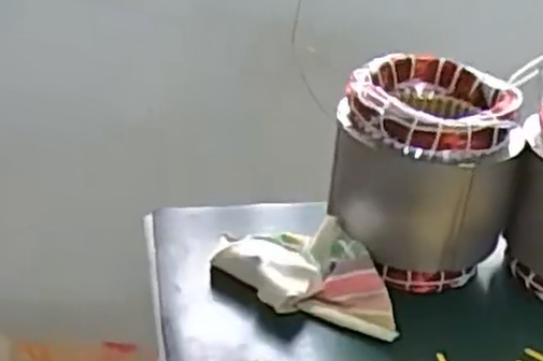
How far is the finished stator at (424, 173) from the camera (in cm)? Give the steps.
Edge pixels: (424, 54), (424, 292)
True size ≈ 20.8 cm
Apparent size = 292 - 54 = 238 px
Focal length ≈ 800 px
Distance from the camera = focal length · true size / apparent size = 800 · 20.8 / 238 = 69.9 cm
